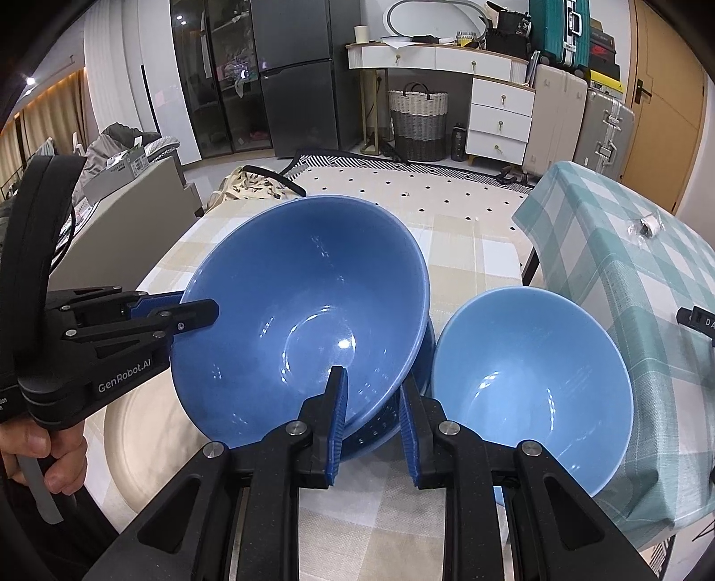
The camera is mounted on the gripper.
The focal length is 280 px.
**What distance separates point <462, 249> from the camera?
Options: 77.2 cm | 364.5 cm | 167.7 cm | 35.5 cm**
35.5 cm

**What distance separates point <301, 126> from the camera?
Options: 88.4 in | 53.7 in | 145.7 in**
53.7 in

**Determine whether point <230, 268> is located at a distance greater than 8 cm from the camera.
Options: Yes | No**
Yes

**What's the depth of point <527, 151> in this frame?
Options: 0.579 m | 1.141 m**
1.141 m

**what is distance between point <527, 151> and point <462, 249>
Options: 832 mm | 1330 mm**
1330 mm

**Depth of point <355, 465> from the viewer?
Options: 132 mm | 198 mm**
198 mm

